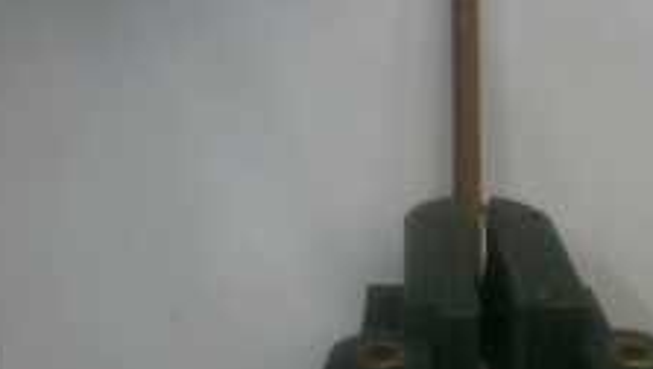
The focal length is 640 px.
Compute the depth of the surface at column 265, row 183 in camera coordinates.
=> approx. 14 cm
Compute the depth of the stick at column 467, row 30 in camera coordinates.
=> approx. 14 cm
Compute the depth of the surface at column 437, row 24 in camera coordinates.
=> approx. 15 cm
Compute the depth of the surface at column 554, row 250 in camera coordinates.
=> approx. 8 cm
Compute the depth of the surface at column 370, row 361 in camera coordinates.
=> approx. 7 cm
Compute the depth of the surface at column 338, row 103 in camera coordinates.
=> approx. 14 cm
